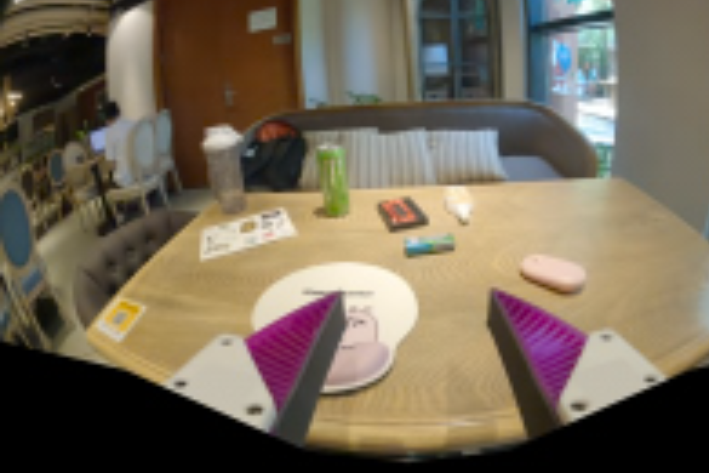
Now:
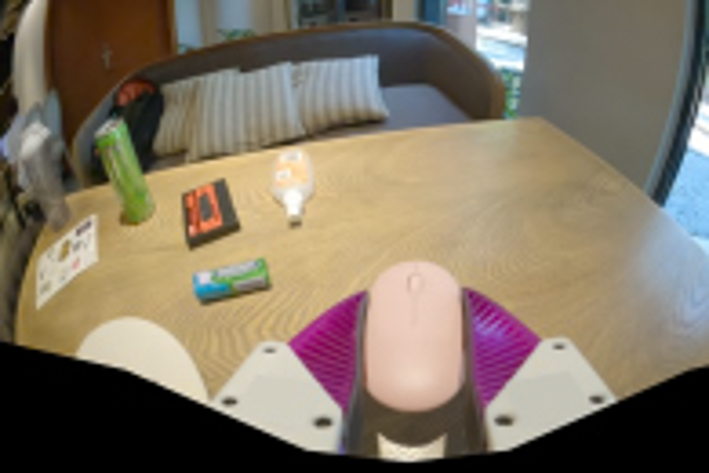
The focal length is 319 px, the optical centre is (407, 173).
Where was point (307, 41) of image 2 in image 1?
[435, 112]
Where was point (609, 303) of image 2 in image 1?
[647, 271]
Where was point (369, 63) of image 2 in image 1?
[490, 136]
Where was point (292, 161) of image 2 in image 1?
[458, 192]
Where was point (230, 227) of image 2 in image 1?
[422, 221]
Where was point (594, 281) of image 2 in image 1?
[639, 261]
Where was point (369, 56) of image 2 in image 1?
[489, 130]
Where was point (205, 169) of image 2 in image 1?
[381, 192]
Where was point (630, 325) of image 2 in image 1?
[660, 282]
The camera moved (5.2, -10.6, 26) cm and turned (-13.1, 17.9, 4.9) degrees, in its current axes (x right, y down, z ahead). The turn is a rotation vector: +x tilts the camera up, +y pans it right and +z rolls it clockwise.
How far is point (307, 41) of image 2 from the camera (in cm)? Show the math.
In image 1: (435, 112)
Lens distortion: too large to triangulate
Estimated depth ~ 127.9 cm
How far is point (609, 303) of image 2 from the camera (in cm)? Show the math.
In image 1: (647, 271)
Lens distortion: too large to triangulate
Estimated depth ~ 25.8 cm
